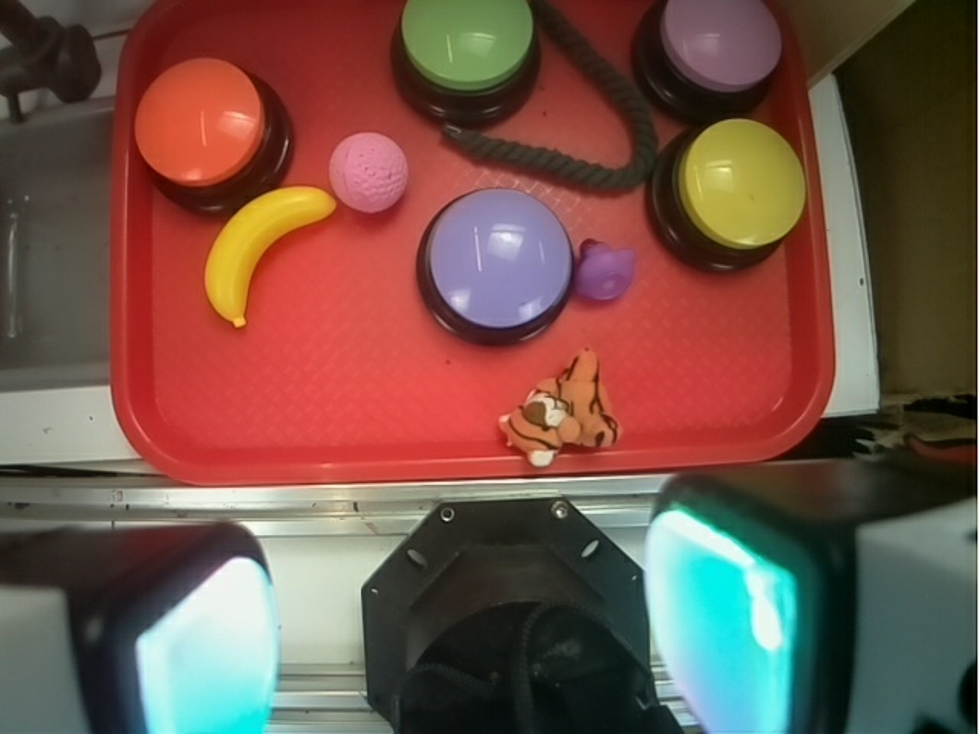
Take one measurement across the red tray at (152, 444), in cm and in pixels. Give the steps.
Real span ≈ 40.7 cm
Opposite edges: (112, 243), (825, 243)
Span in pixels = 825 - 112 = 713 px
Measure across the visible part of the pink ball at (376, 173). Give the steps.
Real span ≈ 4.2 cm
Opposite edges: (328, 173), (407, 173)
Span in pixels = 407 - 328 = 79 px
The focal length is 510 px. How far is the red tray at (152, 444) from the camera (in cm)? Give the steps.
Distance from the camera = focal length × real span / span in pixels = 510 × 40.7 / 713 = 29.1 cm
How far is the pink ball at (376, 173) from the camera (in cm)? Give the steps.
Distance from the camera = focal length × real span / span in pixels = 510 × 4.2 / 79 = 27.1 cm
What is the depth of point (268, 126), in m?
0.266
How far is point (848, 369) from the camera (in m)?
0.293
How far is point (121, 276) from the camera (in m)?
0.274
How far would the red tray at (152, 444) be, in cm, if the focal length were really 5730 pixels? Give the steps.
Distance from the camera = focal length × real span / span in pixels = 5730 × 40.7 / 713 = 327.1 cm
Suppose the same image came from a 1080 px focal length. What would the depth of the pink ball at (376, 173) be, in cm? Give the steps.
Distance from the camera = focal length × real span / span in pixels = 1080 × 4.2 / 79 = 57.4 cm
